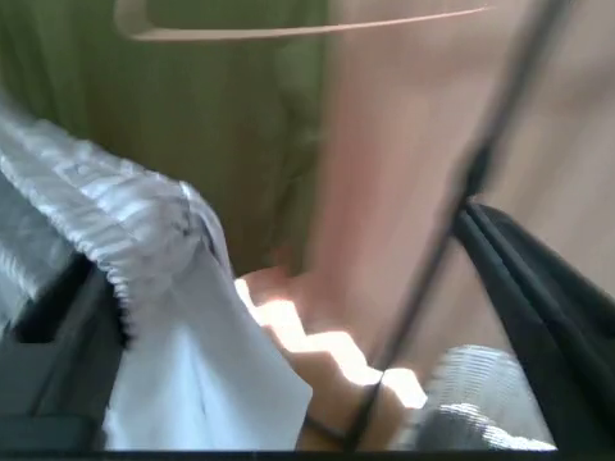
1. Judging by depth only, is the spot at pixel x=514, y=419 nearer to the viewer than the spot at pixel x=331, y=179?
Yes
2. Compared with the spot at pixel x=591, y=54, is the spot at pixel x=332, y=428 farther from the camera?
Yes
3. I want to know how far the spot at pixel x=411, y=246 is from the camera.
About 872 millimeters
